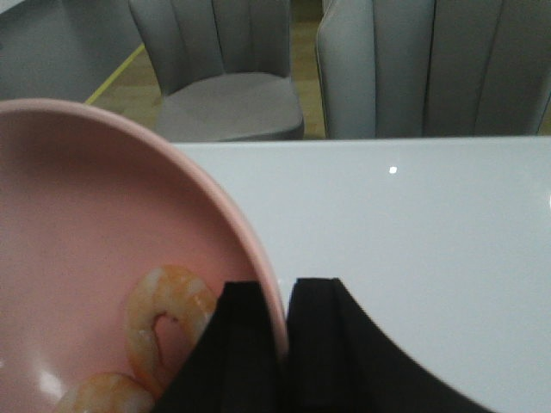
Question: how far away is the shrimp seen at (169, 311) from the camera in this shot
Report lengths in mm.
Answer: 144 mm

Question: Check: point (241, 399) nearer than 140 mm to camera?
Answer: Yes

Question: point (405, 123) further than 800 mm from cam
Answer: Yes

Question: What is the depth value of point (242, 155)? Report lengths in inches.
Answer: 24.3 in

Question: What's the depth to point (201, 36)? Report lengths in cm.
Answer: 141.8 cm

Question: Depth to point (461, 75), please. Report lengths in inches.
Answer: 36.5 in

